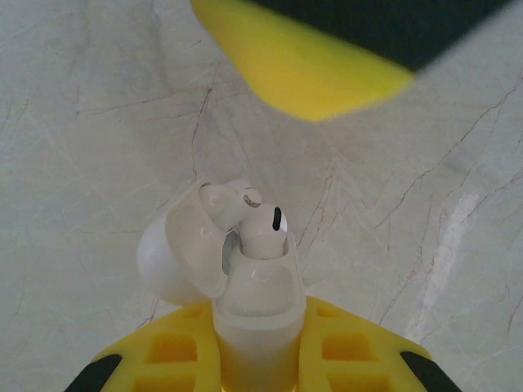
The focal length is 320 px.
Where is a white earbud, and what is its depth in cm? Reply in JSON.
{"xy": [262, 230], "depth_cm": 9.2}
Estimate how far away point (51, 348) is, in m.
0.12
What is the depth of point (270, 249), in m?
0.09
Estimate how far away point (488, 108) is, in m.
0.13
